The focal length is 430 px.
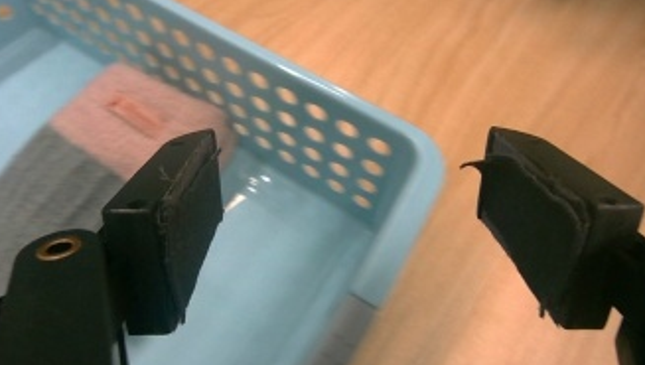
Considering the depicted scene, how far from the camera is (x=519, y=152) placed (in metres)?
0.09

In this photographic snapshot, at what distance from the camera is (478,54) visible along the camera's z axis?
297 mm

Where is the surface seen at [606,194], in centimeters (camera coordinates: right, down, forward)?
(4.9, 0.2, 7.3)

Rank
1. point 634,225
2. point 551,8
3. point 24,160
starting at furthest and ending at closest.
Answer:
point 551,8, point 24,160, point 634,225

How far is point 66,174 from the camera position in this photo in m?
0.20

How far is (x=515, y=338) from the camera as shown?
0.670 ft

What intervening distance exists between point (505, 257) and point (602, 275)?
0.522 feet

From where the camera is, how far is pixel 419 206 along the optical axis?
144 mm

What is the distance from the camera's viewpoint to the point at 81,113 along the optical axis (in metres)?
0.21

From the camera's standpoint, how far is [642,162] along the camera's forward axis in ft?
0.84

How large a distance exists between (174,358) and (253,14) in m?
0.23

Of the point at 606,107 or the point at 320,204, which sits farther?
the point at 606,107

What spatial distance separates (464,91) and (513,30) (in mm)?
79

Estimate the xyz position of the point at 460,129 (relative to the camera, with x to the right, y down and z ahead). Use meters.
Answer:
(0.085, -0.033, 0.263)

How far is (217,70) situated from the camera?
0.20 m

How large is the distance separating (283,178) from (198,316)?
0.08 meters

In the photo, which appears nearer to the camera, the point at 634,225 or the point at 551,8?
the point at 634,225

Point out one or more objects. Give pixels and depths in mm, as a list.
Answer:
- pink-and-grey cloth (117, 117): 206 mm
- blue basket (399, 162): 168 mm
